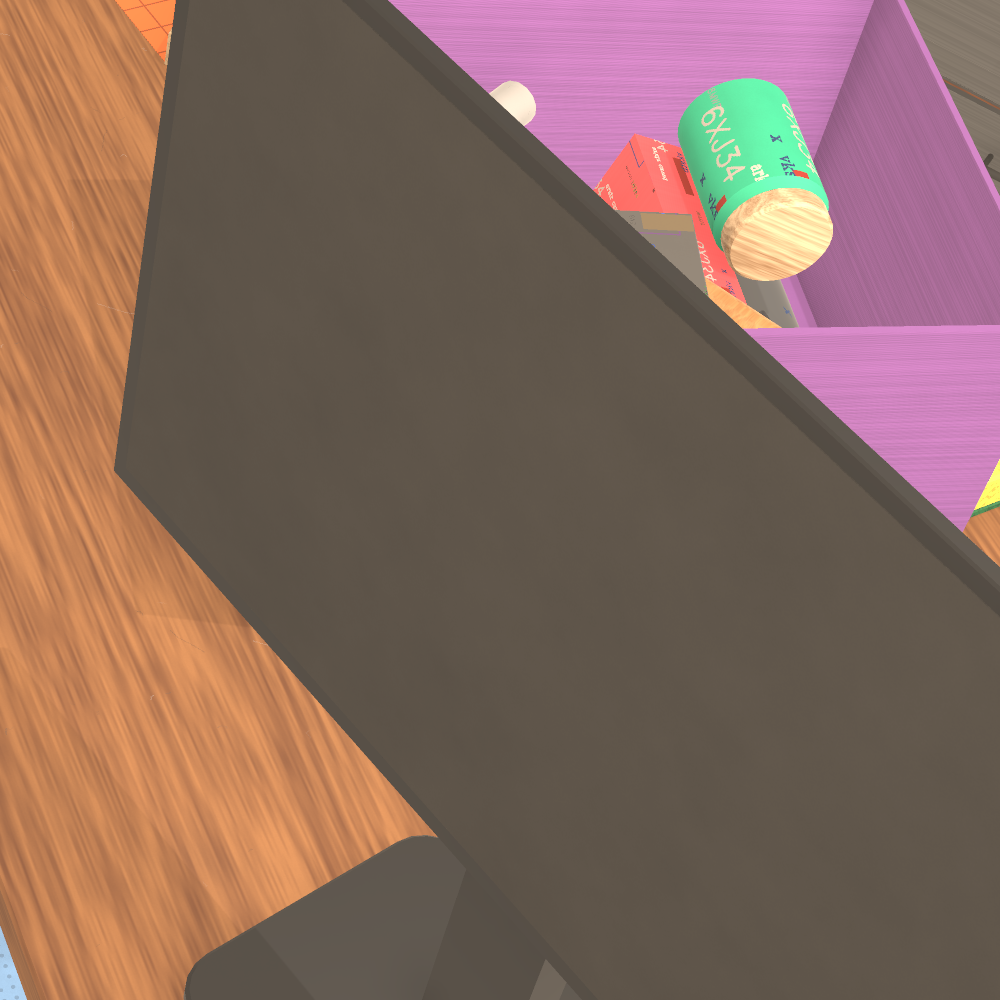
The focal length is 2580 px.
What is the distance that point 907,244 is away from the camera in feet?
4.934

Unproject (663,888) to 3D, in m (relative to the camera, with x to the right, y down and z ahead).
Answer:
(0.064, 0.152, 1.011)

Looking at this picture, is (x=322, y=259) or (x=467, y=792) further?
(x=467, y=792)

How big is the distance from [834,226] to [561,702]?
0.663m

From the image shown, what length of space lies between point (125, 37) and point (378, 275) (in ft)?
2.467

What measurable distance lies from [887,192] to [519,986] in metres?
0.592

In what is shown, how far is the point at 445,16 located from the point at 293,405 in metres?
0.461

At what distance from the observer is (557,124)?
1.559m

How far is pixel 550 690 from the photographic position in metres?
1.018

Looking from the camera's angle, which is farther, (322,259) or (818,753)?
(322,259)

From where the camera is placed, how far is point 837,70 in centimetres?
157.4

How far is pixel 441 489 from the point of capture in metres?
1.022

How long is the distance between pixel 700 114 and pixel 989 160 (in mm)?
1820

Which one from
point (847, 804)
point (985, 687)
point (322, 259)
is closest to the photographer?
point (985, 687)

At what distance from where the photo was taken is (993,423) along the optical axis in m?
1.387

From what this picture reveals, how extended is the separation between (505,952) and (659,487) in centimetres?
31.8

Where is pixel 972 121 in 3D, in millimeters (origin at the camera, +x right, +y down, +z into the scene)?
(588, -471, 3206)

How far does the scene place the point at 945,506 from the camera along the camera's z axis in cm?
143.5

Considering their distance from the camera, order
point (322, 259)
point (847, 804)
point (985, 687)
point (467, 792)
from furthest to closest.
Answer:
1. point (467, 792)
2. point (322, 259)
3. point (847, 804)
4. point (985, 687)

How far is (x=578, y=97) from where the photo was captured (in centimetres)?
154.5

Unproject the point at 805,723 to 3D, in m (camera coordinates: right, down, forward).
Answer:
(0.107, 0.078, 0.901)

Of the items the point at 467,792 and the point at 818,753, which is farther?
the point at 467,792

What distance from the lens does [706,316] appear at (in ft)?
2.814
